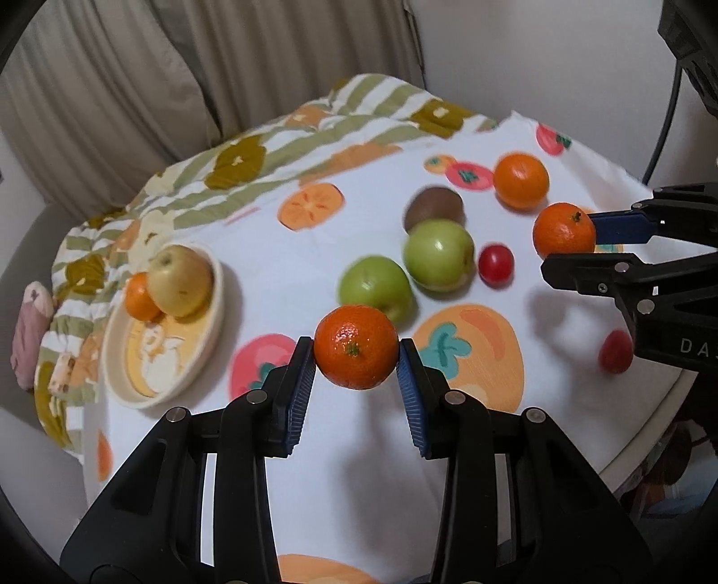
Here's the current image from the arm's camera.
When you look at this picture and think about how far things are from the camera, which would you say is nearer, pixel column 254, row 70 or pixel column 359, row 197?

Pixel column 359, row 197.

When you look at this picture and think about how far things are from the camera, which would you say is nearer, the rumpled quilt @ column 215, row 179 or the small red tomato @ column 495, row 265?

The small red tomato.

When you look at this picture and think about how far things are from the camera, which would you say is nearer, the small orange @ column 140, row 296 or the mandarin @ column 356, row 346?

The mandarin.

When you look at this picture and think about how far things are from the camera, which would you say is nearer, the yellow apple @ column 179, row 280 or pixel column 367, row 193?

The yellow apple @ column 179, row 280.

